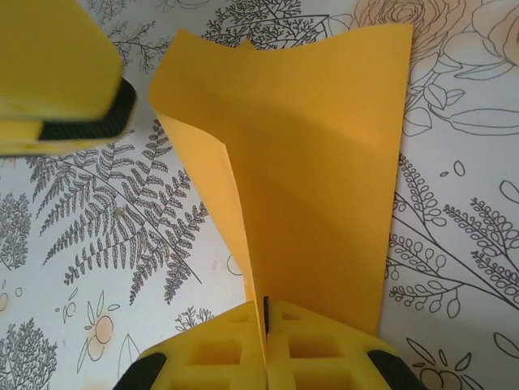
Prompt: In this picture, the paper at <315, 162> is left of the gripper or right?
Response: right

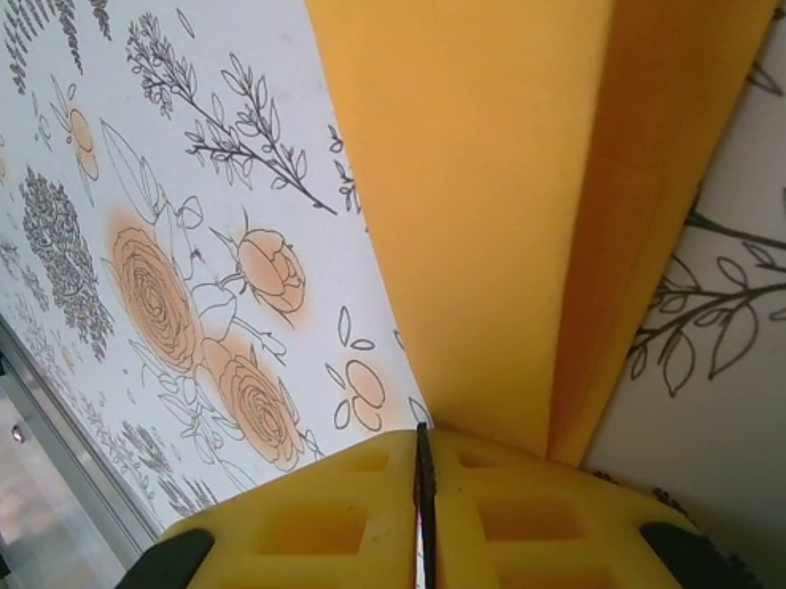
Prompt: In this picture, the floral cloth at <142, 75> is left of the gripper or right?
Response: left

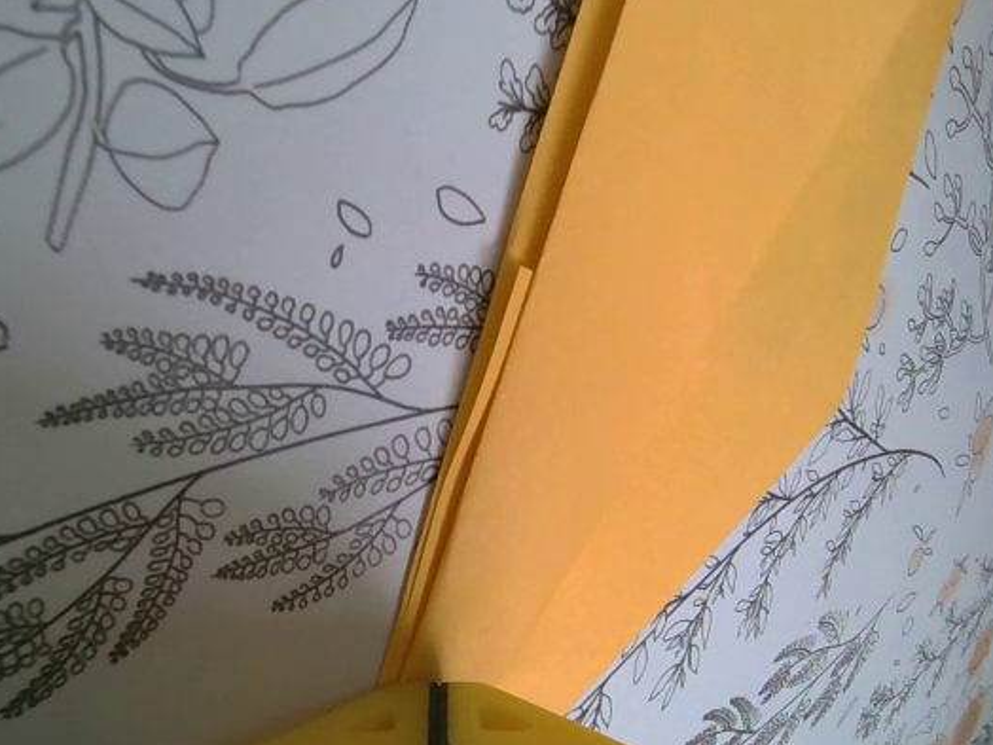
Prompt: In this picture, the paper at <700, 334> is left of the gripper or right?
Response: right

